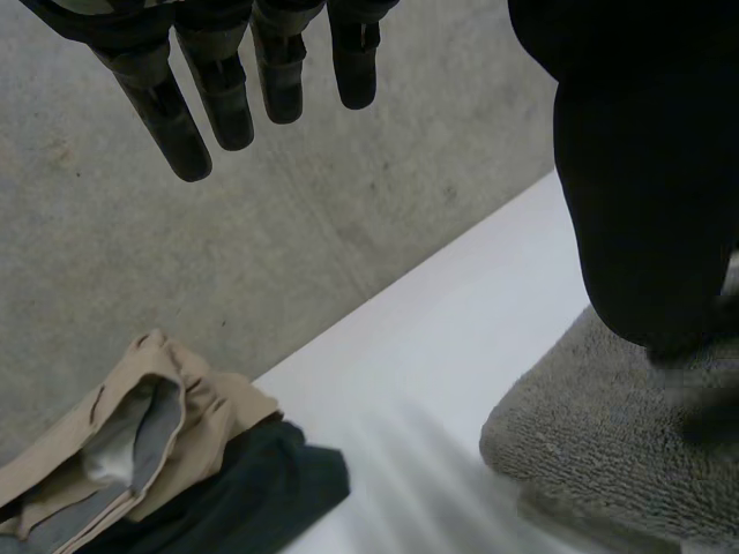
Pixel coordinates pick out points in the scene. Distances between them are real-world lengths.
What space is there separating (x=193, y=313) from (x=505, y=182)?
56.1cm

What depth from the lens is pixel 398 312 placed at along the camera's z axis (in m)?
0.619

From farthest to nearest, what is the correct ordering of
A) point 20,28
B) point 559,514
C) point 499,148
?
point 499,148, point 20,28, point 559,514

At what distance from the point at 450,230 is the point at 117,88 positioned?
53.5 centimetres

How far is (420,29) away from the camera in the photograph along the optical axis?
0.717 metres

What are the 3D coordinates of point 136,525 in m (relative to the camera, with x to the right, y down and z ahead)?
(-0.155, 0.163, 0.298)

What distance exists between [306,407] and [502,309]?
24.3 cm

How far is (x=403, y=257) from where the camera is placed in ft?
2.479

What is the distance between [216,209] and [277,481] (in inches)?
17.02

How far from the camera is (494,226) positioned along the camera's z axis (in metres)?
0.719

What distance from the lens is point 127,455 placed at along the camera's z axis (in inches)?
12.63

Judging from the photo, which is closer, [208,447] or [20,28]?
[208,447]

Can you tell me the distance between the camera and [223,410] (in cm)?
35.8

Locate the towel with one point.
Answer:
[612, 439]

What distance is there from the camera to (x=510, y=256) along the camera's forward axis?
0.575m

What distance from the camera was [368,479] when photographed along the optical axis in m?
0.348

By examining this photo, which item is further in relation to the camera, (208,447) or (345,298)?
(345,298)

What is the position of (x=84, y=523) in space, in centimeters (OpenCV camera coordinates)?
(-17.5, 14.9, 27.6)
